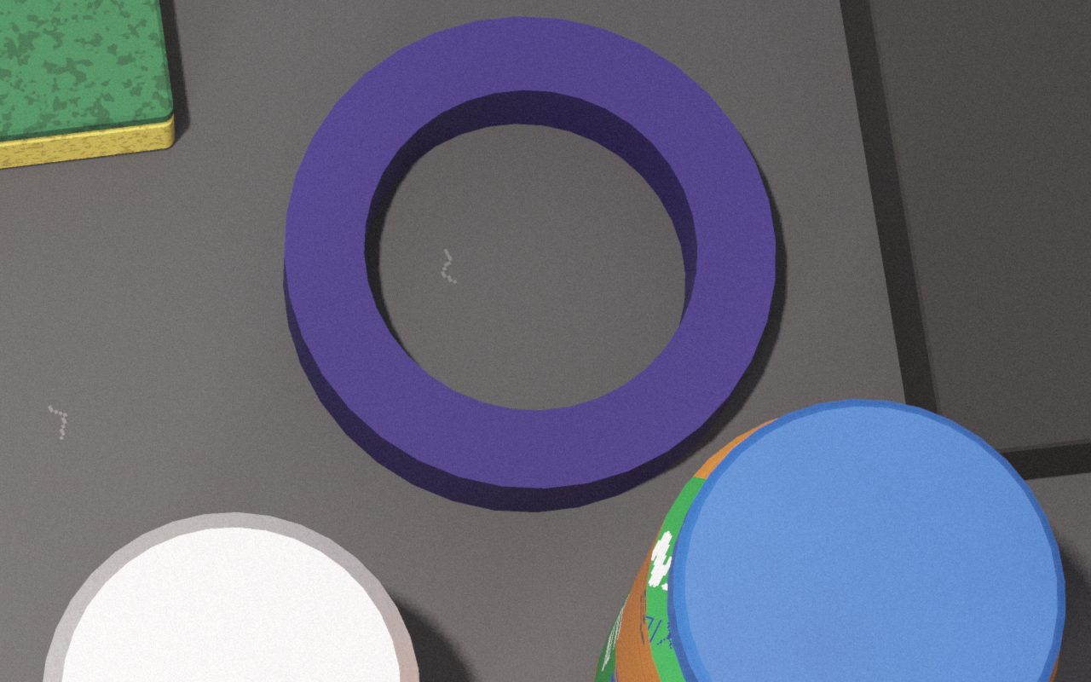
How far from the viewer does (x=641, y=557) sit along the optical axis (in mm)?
851

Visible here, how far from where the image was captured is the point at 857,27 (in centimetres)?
87.3

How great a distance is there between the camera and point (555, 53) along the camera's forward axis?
857 mm

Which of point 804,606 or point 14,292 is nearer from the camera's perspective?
point 804,606

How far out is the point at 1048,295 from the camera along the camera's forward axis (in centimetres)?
84.0

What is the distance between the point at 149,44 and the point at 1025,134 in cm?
20.1

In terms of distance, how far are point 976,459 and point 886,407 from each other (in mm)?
20

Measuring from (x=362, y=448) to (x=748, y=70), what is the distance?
0.13 m

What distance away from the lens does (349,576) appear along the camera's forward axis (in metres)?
0.73

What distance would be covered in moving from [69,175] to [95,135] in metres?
0.02

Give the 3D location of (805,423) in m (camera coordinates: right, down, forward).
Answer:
(0.050, 0.016, 0.712)

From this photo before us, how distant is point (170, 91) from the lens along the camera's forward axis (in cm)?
84.6

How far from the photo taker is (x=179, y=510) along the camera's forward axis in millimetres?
845

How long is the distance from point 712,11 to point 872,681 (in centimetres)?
23.8

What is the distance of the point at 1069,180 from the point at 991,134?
0.067ft

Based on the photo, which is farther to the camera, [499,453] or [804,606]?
[499,453]

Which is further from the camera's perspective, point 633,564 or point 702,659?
point 633,564

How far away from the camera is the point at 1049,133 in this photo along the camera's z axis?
85.1 cm

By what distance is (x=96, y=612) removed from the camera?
726mm

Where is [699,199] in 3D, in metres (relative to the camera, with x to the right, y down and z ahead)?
(0.035, -0.032, 0.850)

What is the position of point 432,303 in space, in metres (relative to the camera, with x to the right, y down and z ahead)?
(-0.026, -0.009, 0.863)
